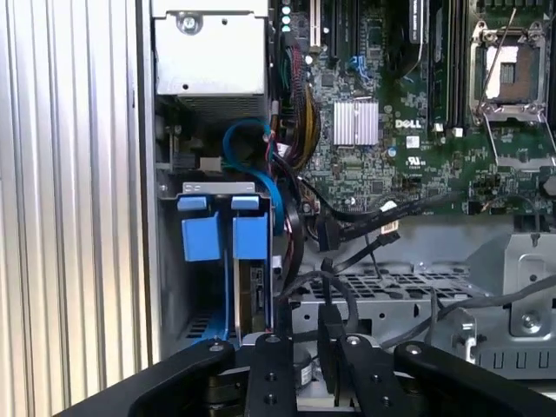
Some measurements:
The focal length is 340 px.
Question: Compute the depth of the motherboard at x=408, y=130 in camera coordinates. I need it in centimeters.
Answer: 34.3 centimeters

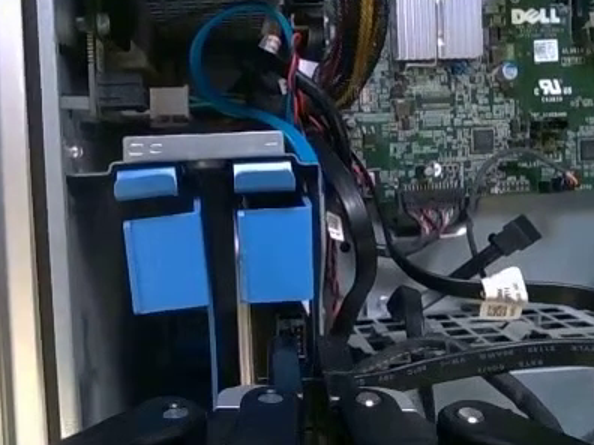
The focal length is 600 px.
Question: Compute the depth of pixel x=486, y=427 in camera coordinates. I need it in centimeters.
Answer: 10.5 centimeters

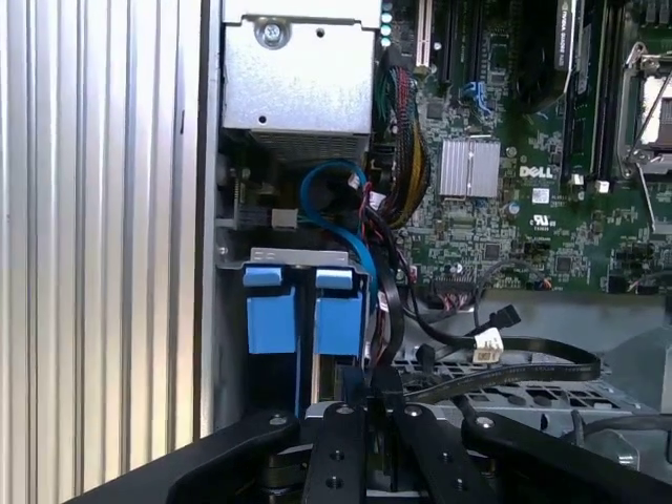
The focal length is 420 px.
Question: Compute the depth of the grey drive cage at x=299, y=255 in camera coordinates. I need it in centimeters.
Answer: 18.7 centimeters

